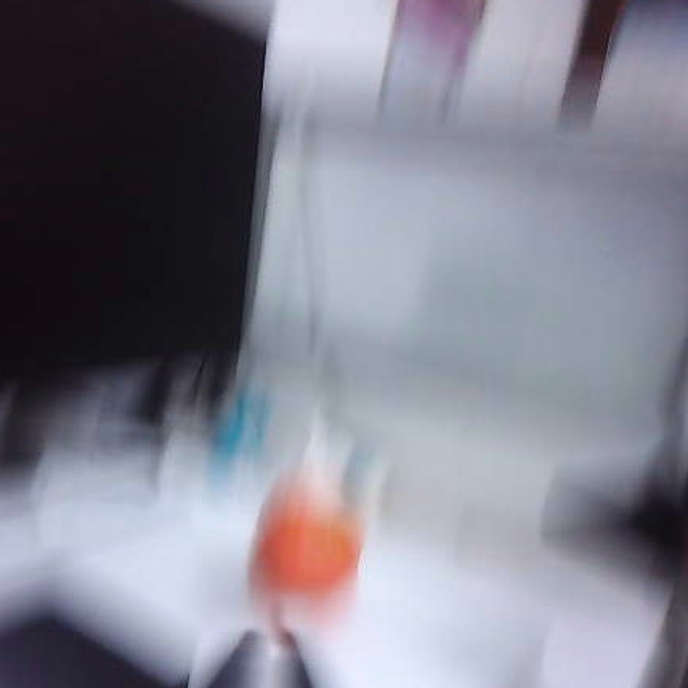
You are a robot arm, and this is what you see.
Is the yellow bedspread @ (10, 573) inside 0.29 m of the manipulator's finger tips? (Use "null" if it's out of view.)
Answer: null
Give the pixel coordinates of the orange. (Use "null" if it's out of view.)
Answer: (307, 546)
